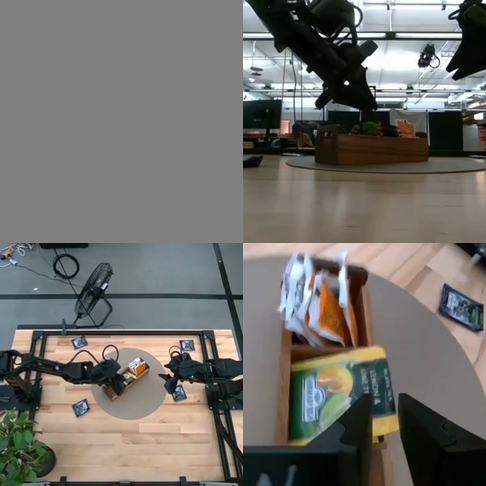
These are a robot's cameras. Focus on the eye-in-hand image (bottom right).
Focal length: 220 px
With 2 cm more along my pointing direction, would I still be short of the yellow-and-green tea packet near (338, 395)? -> yes
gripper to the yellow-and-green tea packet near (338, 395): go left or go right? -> left
